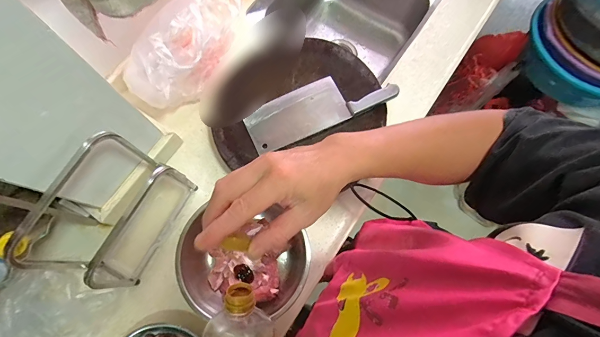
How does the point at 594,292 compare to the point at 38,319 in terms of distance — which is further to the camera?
the point at 38,319

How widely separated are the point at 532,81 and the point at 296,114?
848mm

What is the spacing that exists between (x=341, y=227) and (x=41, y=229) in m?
0.529

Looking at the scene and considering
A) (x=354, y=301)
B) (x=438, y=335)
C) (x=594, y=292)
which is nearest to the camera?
(x=594, y=292)

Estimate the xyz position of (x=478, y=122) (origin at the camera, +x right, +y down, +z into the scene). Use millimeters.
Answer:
(194, -50, 348)

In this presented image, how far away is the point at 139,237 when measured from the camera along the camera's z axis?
2.050ft

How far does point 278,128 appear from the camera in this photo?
660 millimetres

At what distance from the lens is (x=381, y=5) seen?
3.222ft

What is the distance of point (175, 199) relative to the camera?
66.3 centimetres

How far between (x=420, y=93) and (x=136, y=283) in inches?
28.11

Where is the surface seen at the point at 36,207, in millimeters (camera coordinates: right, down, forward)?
(-391, 59, 475)

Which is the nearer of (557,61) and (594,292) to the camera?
(594,292)

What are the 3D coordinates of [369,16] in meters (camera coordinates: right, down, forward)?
(0.221, -0.488, 1.024)

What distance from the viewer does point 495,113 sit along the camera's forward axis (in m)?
0.359

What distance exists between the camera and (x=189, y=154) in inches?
27.48

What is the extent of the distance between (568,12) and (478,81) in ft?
1.074

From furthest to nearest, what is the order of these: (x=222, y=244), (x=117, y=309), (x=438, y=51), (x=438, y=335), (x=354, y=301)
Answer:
(x=438, y=51), (x=117, y=309), (x=354, y=301), (x=222, y=244), (x=438, y=335)

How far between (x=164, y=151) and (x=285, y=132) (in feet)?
0.817

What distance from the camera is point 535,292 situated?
7.52 inches

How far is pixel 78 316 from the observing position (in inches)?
22.33

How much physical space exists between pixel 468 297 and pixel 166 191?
58.1 centimetres

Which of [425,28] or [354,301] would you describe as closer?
[354,301]

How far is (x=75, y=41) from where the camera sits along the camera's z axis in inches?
25.79
